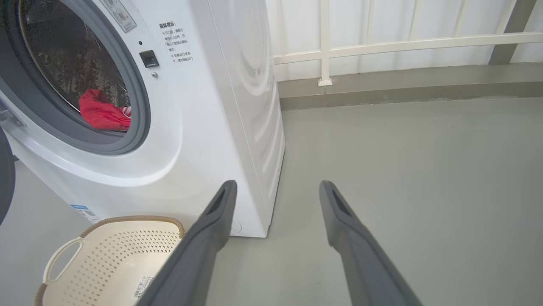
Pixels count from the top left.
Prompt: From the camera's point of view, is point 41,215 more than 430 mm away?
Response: yes

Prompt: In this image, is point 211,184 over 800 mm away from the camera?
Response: no

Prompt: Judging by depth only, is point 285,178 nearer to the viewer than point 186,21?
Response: no

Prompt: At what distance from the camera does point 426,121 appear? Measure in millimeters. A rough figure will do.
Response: 798 mm

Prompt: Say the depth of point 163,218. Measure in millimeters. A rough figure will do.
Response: 475 mm

